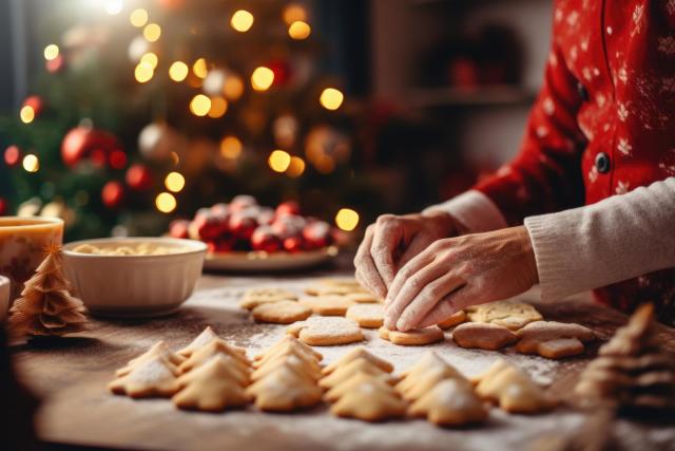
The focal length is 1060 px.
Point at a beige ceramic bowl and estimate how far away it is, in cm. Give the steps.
Pixel: (134, 276)
Edges: (69, 279), (200, 274)
Size in pixels = sqrt((200 - 69)^2 + (279 - 274)^2) = 131 px
Actual size: about 14.5 cm
Depth = focal length * actual size / size in pixels = 1060 * 14.5 / 131 = 117.3 cm
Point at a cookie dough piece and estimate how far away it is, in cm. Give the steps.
Pixel: (513, 390)
Edges: (480, 376), (553, 407)
Size in pixels = sqrt((553 - 480)^2 + (407 - 376)^2) = 79 px
Actual size: about 6.7 cm
Depth = focal length * actual size / size in pixels = 1060 * 6.7 / 79 = 89.9 cm
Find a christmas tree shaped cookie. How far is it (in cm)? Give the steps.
Pixel: (47, 302)
Edges: (39, 335), (60, 247)
Size in pixels = sqrt((60 - 39)^2 + (335 - 247)^2) = 90 px
Actual size: about 9.1 cm
Depth = focal length * actual size / size in pixels = 1060 * 9.1 / 90 = 107.2 cm
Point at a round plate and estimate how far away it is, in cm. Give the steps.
Pixel: (268, 260)
Edges: (204, 263), (336, 255)
Size in pixels = sqrt((336 - 204)^2 + (263 - 255)^2) = 132 px
Actual size: about 18.1 cm
Depth = focal length * actual size / size in pixels = 1060 * 18.1 / 132 = 145.3 cm
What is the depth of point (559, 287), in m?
1.084
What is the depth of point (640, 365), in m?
0.861
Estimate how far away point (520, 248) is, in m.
1.107
